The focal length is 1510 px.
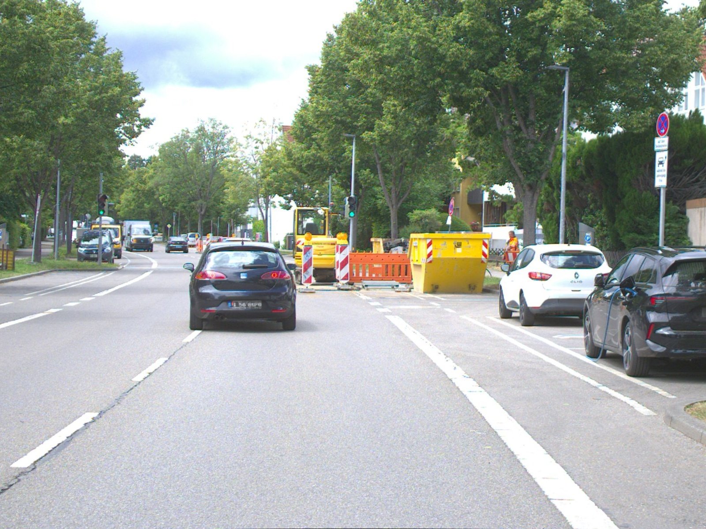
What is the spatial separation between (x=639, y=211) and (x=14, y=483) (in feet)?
117

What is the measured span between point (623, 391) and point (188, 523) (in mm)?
8042

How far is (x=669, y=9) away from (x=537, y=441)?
30.9 meters

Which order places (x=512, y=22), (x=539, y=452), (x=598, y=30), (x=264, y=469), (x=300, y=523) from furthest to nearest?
1. (x=512, y=22)
2. (x=598, y=30)
3. (x=539, y=452)
4. (x=264, y=469)
5. (x=300, y=523)

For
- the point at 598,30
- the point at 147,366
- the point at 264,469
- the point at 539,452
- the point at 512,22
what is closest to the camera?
the point at 264,469

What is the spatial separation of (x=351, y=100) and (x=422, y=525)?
2522 inches

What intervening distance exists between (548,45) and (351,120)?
1214 inches

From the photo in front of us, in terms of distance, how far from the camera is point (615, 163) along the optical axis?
45046 mm

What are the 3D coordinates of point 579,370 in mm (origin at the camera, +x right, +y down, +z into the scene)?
(2684, 1249, 17944)

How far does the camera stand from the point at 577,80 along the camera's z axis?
41.7m

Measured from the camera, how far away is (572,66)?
44341 mm

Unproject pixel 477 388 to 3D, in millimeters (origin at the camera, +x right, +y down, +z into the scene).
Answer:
(1270, 1260, 15446)

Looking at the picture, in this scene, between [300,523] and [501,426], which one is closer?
[300,523]

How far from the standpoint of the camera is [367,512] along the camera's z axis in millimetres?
8544

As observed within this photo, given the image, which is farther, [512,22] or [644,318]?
[512,22]

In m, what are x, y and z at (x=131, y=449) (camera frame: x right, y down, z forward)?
(-1.62, 1.34, 11.03)

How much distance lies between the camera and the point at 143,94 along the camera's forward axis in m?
63.9

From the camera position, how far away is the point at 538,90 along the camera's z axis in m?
41.9

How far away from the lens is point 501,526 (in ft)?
26.9

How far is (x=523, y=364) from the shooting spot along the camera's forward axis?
1867cm

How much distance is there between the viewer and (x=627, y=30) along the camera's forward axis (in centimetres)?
4232

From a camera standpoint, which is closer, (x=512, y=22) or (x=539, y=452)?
(x=539, y=452)

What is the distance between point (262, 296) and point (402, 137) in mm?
47313
